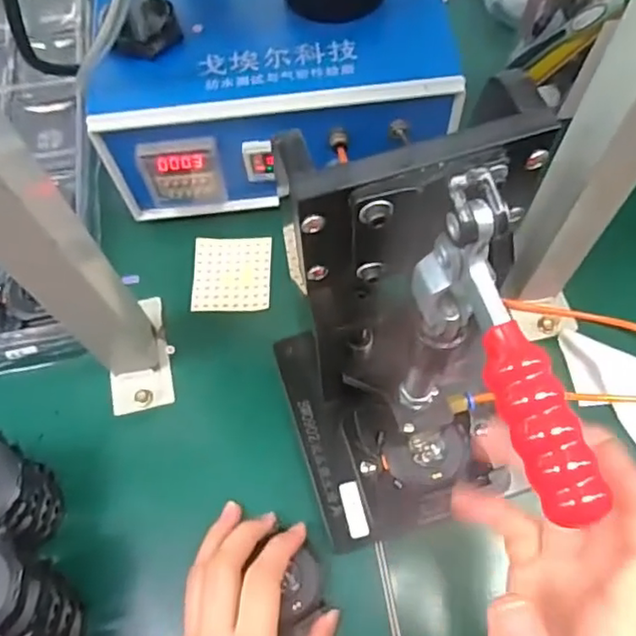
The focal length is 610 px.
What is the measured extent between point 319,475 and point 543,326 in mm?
181

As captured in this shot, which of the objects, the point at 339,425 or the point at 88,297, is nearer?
the point at 88,297

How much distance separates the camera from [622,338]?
402mm

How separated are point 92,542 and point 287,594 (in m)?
0.127

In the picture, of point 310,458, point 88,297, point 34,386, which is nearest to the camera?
point 88,297

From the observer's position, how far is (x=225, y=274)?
0.437 meters

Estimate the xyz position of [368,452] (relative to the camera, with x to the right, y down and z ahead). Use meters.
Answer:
(0.029, 0.078, 0.350)

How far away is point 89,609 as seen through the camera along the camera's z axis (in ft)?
1.175

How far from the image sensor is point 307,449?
36.1 centimetres

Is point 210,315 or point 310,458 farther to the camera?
point 210,315

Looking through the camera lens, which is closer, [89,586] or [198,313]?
[89,586]

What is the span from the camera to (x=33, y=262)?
0.877 ft

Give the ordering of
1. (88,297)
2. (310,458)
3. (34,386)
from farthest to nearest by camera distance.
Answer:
1. (34,386)
2. (310,458)
3. (88,297)

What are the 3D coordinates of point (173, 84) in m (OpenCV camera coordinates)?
(-0.100, -0.161, 0.420)

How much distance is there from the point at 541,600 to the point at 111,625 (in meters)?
0.250

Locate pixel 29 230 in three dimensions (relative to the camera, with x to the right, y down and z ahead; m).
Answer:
(-0.119, -0.036, 0.250)

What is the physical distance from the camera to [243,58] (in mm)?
378

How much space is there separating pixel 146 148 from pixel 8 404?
7.65 inches

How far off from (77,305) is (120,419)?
0.112 meters

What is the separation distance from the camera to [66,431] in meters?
0.394

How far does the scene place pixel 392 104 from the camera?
37.8cm

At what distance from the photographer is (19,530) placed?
32.7 cm

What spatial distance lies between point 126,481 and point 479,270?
0.289m
